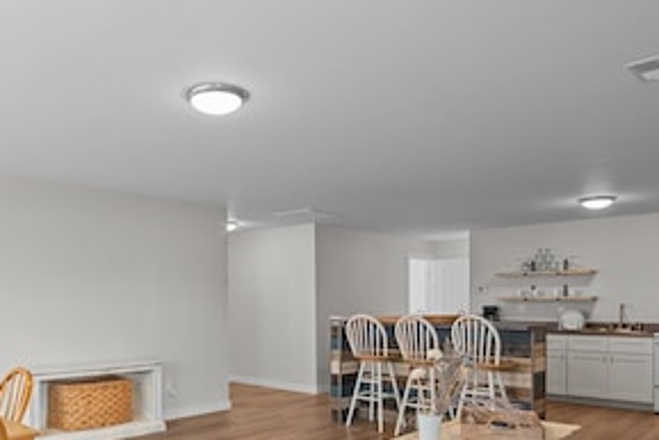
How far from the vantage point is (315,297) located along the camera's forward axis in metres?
8.00

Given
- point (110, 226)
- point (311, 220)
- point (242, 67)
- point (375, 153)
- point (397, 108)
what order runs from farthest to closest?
1. point (311, 220)
2. point (110, 226)
3. point (375, 153)
4. point (397, 108)
5. point (242, 67)

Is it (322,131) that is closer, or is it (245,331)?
(322,131)

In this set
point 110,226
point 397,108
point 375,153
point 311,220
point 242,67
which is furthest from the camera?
point 311,220

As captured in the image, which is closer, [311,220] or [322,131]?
[322,131]

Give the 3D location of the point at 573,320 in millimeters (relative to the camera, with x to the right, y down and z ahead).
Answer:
(3034, 1325, 8064)

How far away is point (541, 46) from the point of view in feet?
9.51

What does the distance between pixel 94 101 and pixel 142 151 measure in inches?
42.1

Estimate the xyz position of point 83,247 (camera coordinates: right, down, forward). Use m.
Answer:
(-2.33, 0.26, 5.50)

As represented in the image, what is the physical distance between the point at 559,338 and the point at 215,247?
4.41 metres

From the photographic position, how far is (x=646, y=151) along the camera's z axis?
4773mm

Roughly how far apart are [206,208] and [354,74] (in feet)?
13.0

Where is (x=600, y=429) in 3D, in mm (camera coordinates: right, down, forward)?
(2576, 2049, 5995)

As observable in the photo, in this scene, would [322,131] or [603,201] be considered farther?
[603,201]

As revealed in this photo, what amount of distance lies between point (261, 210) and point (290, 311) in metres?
1.78

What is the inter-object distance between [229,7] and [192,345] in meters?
4.69

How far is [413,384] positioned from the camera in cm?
517

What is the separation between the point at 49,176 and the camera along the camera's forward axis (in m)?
5.10

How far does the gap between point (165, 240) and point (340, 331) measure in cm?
207

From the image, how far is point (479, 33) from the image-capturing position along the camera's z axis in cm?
273

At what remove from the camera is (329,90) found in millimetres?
3310

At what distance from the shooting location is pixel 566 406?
291 inches

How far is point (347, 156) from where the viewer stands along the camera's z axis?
4.68 m
